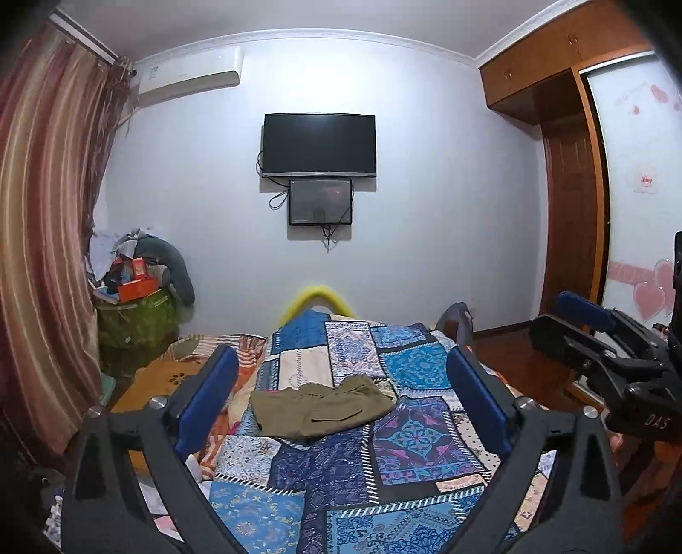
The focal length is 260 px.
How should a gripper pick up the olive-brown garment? Pinch a fold of the fabric gently and lift it straight up, without catching the cover underneath.
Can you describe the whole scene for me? This is a bedroom with a patchwork cover spread out in the middle and a folded olive-brown garment lying on it. Two dark screens hang on the pale far wall, with a striped curtain on the left and wooden cabinets and a door on the right. Dark gripper arms with blue pads reach in from the edges of the view.
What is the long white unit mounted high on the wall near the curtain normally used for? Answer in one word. Cooling
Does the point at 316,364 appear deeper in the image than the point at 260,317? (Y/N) N
